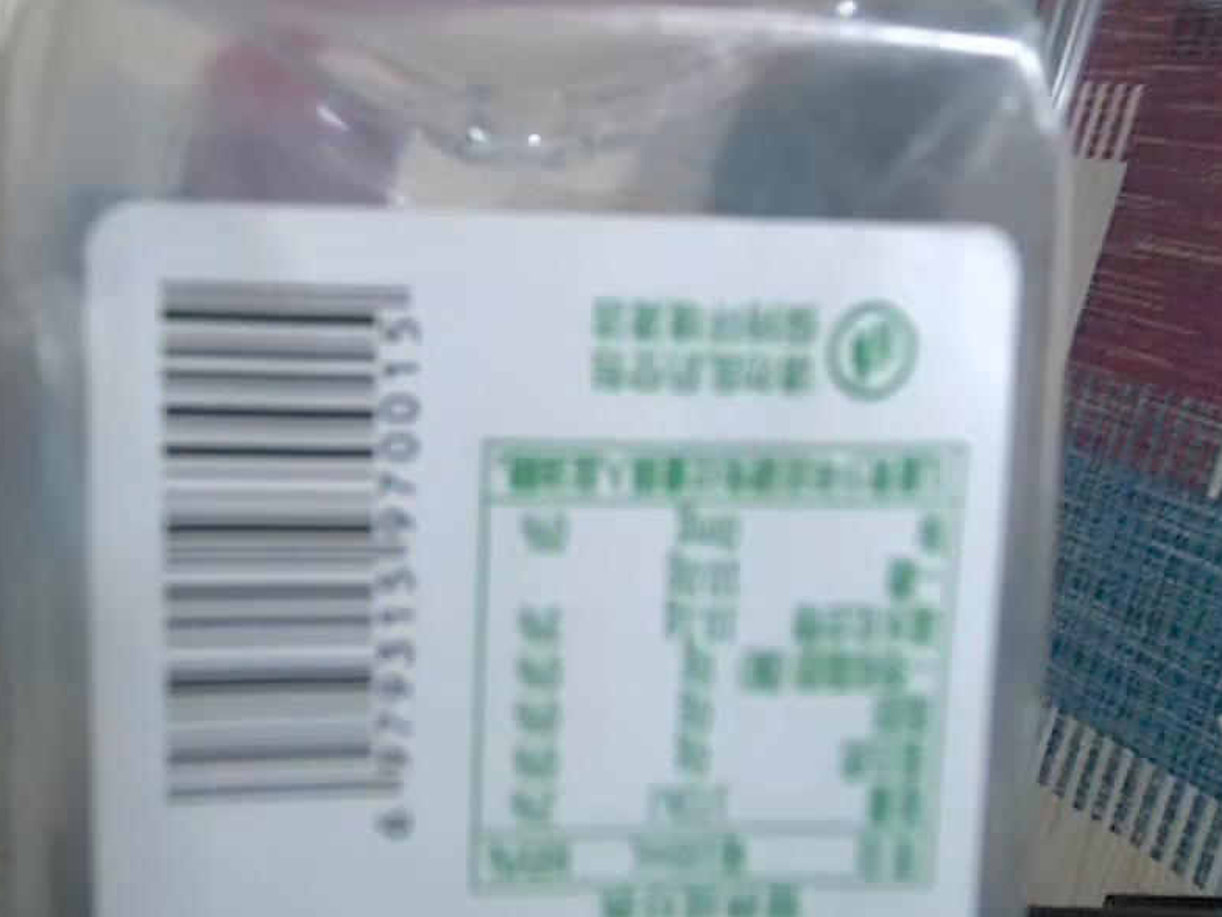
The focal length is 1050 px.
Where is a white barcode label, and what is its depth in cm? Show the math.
Position in the image: (270, 348)
Opposite edges: (284, 283), (284, 797)
Size in the image = 797 - 283 = 514 px
Actual size ≈ 2.7 cm
Distance = focal length · actual size / size in the image = 1050 · 2.7 / 514 = 5.5 cm
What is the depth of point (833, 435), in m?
0.060
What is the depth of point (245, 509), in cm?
5.6
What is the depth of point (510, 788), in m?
0.060
